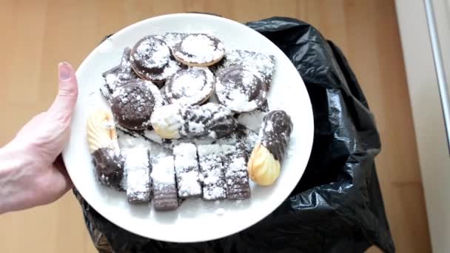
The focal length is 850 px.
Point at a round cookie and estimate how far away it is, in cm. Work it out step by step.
Position in the image: (199, 50)
Endpoints: (173, 51), (224, 49)
Apparent span = sqrt((224 - 173)^2 + (51 - 49)^2) = 51 px
True span ≈ 5.4 cm
Depth = focal length * true span / apparent span = 850 * 5.4 / 51 = 90.0 cm
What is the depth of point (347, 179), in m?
0.91
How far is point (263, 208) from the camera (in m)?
0.87
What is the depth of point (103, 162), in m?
0.85
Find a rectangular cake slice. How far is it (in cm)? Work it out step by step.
Position in the image: (138, 174)
Endpoints: (136, 146), (138, 203)
Apparent span = sqrt((138 - 136)^2 + (203 - 146)^2) = 57 px
True span ≈ 5.7 cm
Depth = focal length * true span / apparent span = 850 * 5.7 / 57 = 85.0 cm
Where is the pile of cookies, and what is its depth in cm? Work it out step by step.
Position in the image: (187, 121)
Endpoints: (88, 133), (285, 112)
Apparent span = sqrt((285 - 88)^2 + (133 - 112)^2) = 198 px
True span ≈ 20.4 cm
Depth = focal length * true span / apparent span = 850 * 20.4 / 198 = 87.6 cm
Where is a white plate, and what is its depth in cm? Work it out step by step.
Position in the image: (189, 211)
Endpoints: (67, 169), (309, 109)
Apparent span = sqrt((309 - 67)^2 + (169 - 109)^2) = 249 px
True span ≈ 26.0 cm
Depth = focal length * true span / apparent span = 850 * 26.0 / 249 = 88.8 cm
